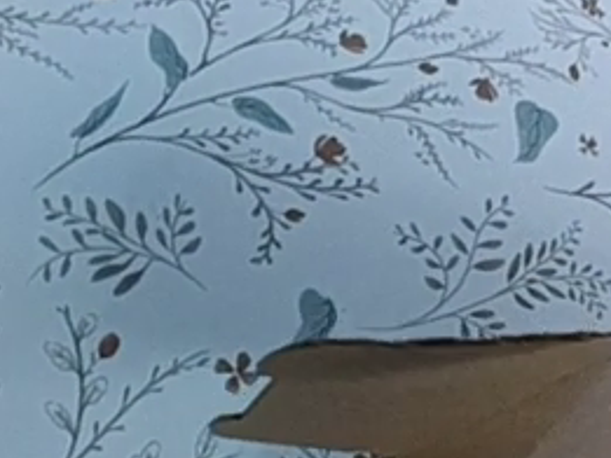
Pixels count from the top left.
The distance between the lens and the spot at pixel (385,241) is 268 mm.
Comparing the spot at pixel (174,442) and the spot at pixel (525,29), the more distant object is the spot at pixel (525,29).
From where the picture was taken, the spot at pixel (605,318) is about 280 mm away.
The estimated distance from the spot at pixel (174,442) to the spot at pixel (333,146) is 118 mm.
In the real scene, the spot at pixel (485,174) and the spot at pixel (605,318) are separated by 69 mm, point to point.
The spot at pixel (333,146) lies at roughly 280 mm from the camera.
